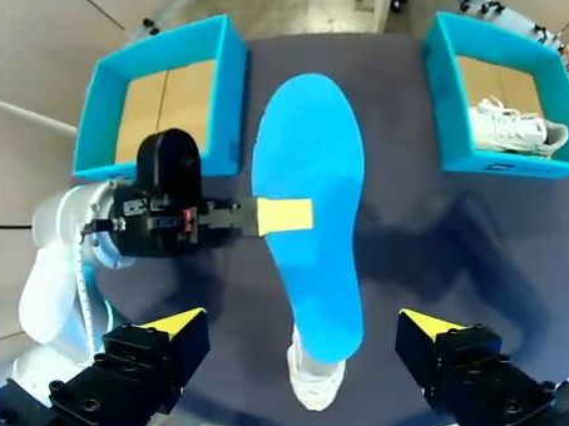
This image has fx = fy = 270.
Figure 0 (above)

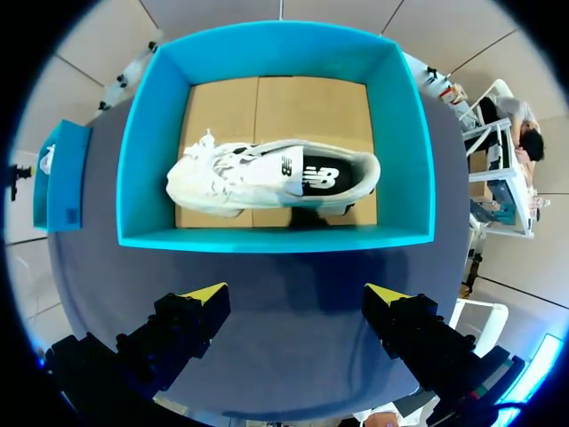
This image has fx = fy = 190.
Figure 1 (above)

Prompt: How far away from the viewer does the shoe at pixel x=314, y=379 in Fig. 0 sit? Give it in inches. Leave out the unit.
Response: 14.9

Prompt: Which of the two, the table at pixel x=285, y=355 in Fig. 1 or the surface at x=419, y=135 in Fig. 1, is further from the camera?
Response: table at pixel x=285, y=355 in Fig. 1

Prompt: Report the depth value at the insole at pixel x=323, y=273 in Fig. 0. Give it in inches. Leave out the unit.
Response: 7.9

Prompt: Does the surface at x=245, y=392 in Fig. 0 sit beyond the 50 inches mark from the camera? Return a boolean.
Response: false

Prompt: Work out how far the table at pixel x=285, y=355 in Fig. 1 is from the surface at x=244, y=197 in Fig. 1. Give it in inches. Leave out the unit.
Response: 12.9

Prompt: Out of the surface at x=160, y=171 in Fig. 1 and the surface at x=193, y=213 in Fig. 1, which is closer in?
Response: surface at x=160, y=171 in Fig. 1

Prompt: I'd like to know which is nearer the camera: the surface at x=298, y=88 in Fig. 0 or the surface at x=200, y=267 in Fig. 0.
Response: surface at x=298, y=88 in Fig. 0

